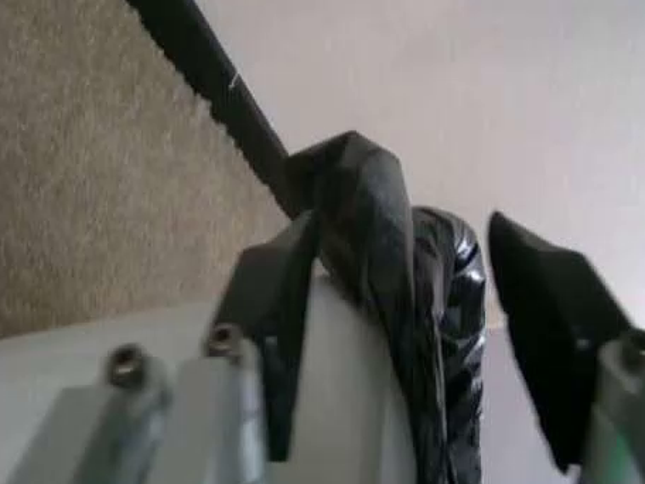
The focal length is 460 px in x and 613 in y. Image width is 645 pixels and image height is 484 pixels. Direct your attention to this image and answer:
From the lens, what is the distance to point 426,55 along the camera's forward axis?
0.43 metres

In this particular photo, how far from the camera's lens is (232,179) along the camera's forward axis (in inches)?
21.68

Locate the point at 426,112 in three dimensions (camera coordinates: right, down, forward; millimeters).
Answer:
(113, -105, 491)

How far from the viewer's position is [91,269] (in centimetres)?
36.7

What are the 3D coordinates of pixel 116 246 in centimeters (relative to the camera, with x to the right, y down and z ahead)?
(-16.8, 0.3, 39.2)

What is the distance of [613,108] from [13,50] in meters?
0.53

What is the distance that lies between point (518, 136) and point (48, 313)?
0.46 metres

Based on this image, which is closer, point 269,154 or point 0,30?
point 0,30

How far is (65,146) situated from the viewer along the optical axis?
0.35 m

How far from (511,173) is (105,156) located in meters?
0.45

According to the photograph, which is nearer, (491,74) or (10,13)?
(10,13)

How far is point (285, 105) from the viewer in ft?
1.66

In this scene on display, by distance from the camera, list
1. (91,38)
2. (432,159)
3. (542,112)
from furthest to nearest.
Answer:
(432,159), (542,112), (91,38)

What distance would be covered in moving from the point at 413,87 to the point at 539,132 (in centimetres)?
15.6

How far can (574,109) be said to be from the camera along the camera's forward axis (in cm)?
46.2

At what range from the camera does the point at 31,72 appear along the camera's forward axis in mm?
332

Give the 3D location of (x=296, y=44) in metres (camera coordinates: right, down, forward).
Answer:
(-0.024, -0.139, 0.438)

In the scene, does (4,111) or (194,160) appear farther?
(194,160)

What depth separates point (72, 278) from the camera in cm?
35.1

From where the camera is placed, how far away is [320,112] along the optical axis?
0.51 m

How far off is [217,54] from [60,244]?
19.3 centimetres

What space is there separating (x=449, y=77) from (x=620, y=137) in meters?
0.21

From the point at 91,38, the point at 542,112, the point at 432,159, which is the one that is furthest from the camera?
the point at 432,159
